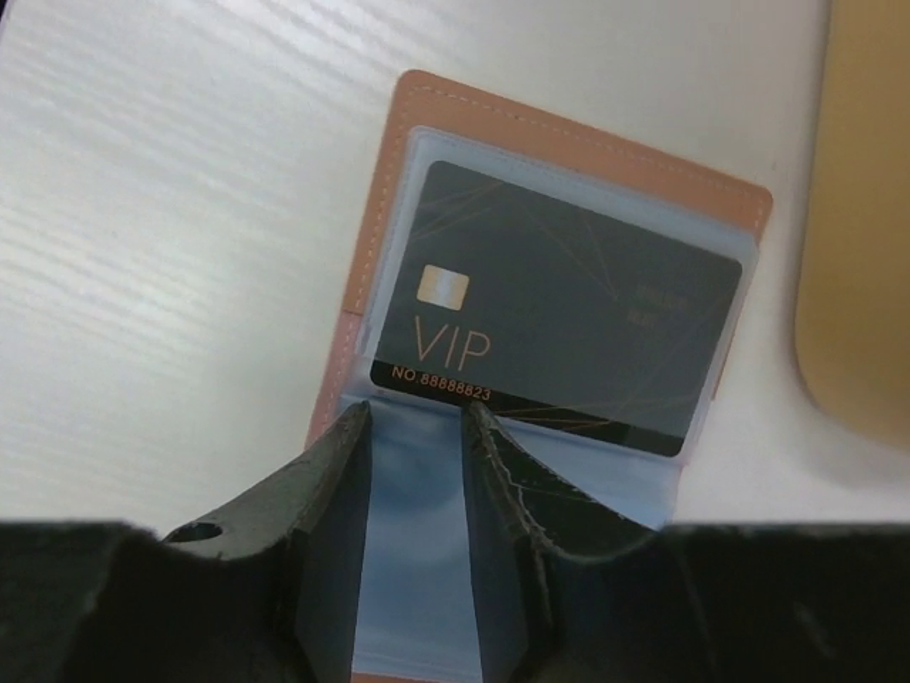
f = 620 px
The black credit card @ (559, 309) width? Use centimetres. Best guess: 5.4 cm.
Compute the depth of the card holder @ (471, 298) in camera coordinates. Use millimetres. It's about 147 mm away.
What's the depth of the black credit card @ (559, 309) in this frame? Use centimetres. Around 15.1 cm.
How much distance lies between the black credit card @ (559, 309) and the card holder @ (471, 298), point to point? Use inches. I'd say 0.9 in.
